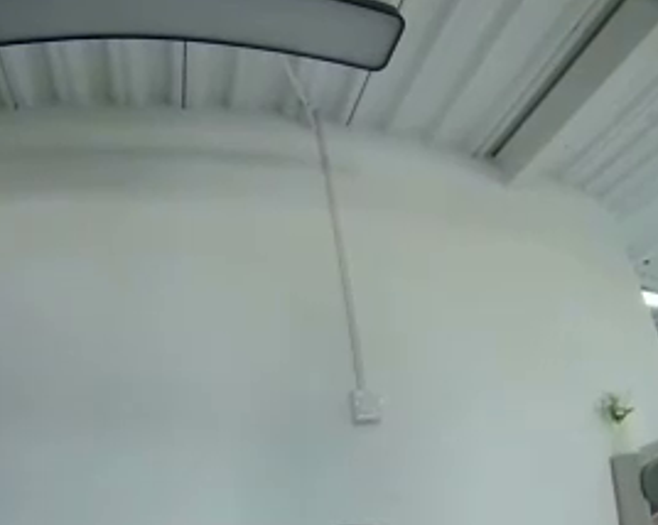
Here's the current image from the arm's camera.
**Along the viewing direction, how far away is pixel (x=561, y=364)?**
1377 mm

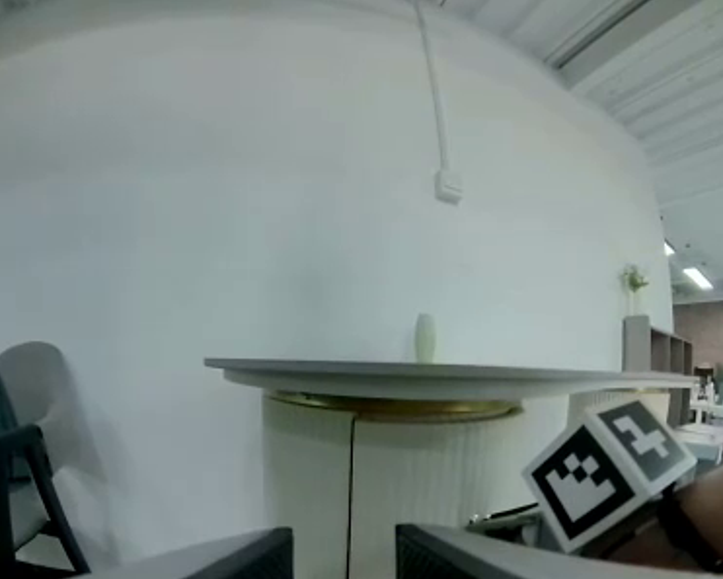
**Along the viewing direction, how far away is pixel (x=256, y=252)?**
778 mm

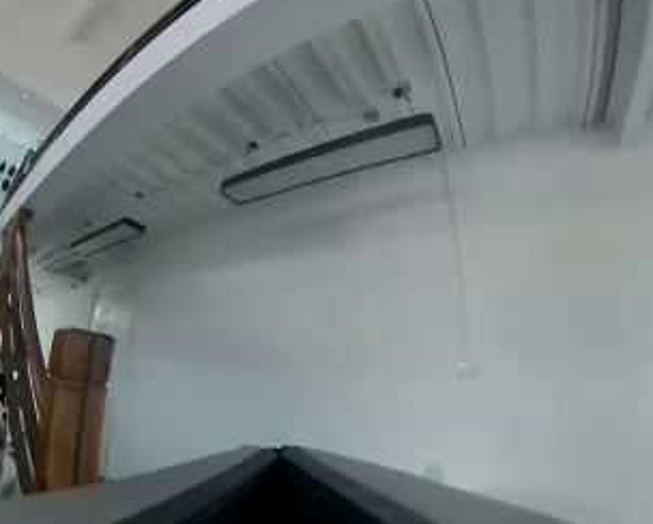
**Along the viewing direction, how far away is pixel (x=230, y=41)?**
1061 mm

